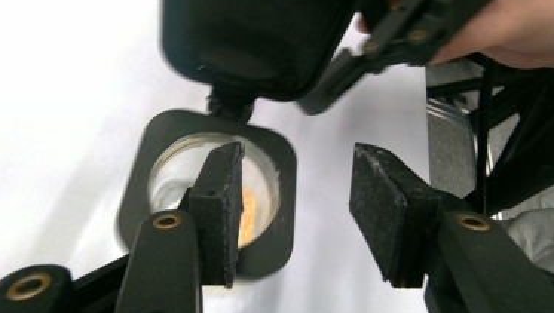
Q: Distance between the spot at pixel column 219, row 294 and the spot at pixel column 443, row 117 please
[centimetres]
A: It's about 135.9 cm.
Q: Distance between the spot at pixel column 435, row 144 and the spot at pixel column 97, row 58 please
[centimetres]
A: It's about 125.6 cm.
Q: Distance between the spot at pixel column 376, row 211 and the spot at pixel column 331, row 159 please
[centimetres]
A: It's about 18.2 cm.
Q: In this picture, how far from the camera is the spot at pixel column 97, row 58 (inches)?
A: The camera is 9.7 in from the spot at pixel column 97, row 58.
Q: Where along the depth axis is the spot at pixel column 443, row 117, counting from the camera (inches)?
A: Approximately 52.4 in.
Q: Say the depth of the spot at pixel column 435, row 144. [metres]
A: Roughly 1.255 m.
